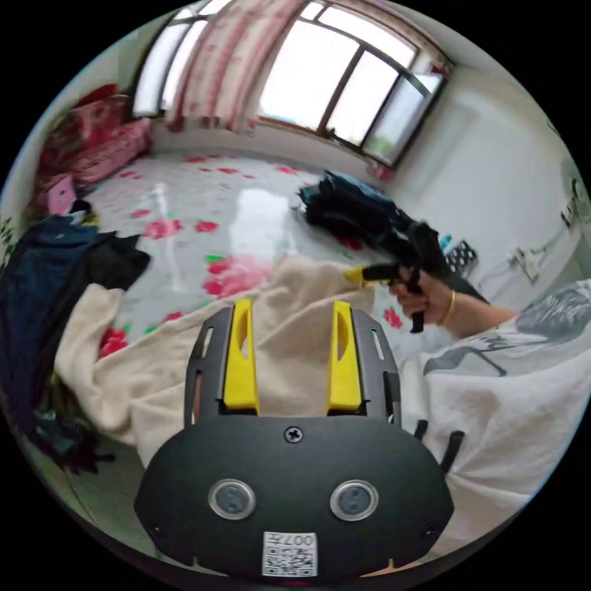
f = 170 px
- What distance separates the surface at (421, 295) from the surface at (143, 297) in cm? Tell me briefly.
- 52.7 cm or so.
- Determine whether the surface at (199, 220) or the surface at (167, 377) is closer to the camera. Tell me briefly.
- Going with the surface at (167, 377).
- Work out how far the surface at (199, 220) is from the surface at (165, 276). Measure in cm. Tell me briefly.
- Around 24.8 cm, point to point.
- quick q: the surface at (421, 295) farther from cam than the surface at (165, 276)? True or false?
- false
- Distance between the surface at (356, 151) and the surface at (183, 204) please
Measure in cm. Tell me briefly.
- It's about 177.8 cm.
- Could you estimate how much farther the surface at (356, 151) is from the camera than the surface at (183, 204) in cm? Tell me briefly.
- Depth difference is 84.4 cm.
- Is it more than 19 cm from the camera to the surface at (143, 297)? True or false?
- true
